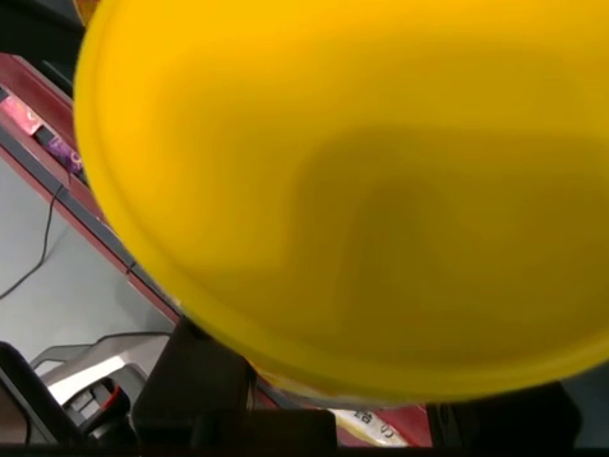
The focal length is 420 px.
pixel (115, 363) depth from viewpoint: 0.967 metres
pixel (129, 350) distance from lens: 0.982 metres
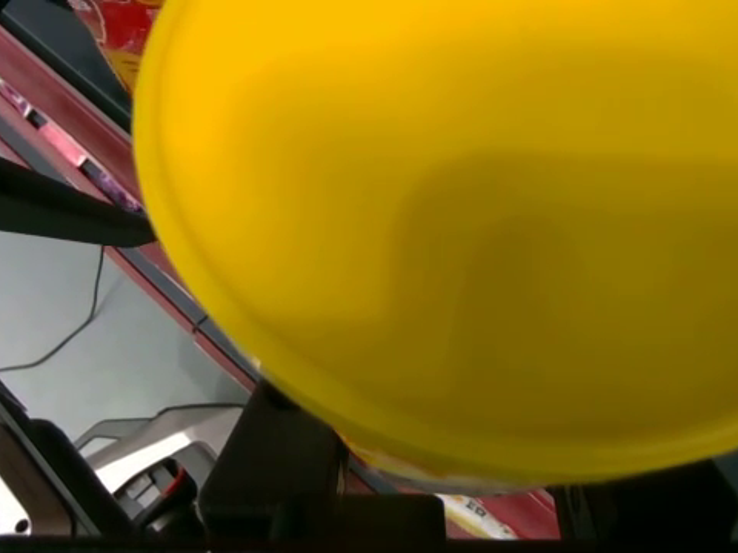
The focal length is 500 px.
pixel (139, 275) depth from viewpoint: 1.191 metres
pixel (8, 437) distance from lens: 0.360 metres
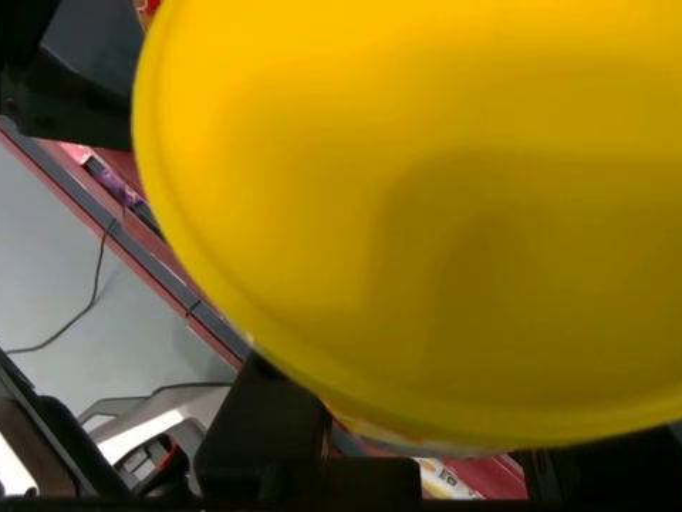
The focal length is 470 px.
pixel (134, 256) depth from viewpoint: 1.200 metres
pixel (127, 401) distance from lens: 1.153 metres
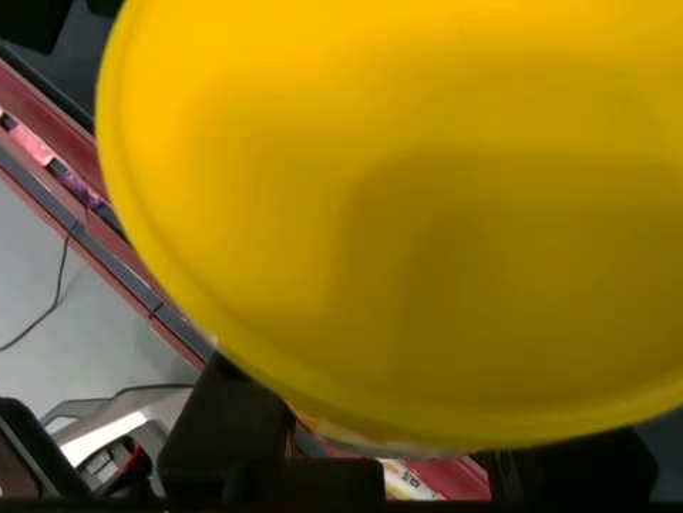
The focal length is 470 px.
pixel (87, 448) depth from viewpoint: 0.996 metres
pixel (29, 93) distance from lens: 0.335 metres
